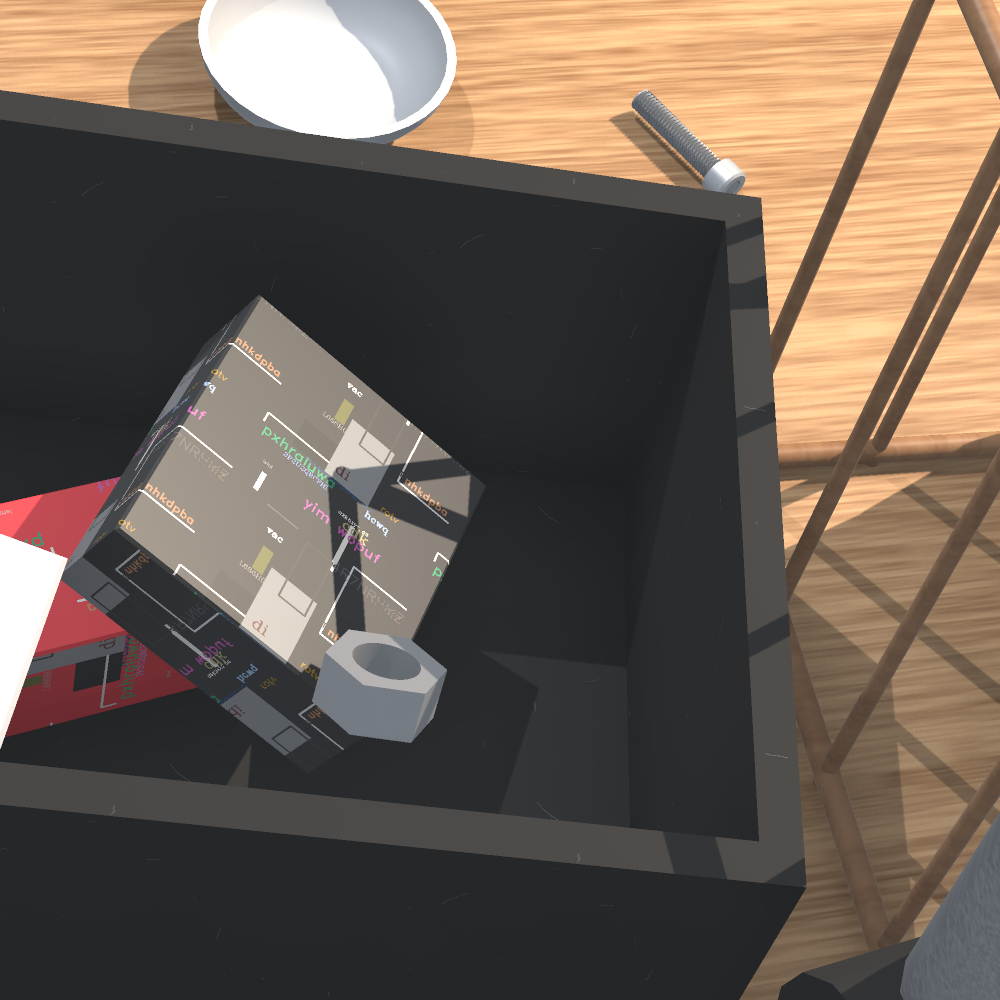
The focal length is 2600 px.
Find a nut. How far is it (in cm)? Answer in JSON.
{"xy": [379, 686], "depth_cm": 59.5}
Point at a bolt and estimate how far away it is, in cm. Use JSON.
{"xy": [689, 146], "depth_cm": 83.9}
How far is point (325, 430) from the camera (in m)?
0.656
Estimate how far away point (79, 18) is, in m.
0.833
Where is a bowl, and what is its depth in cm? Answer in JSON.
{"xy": [329, 64], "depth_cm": 83.7}
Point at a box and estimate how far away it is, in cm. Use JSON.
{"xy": [273, 527], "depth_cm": 63.0}
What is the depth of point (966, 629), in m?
0.756
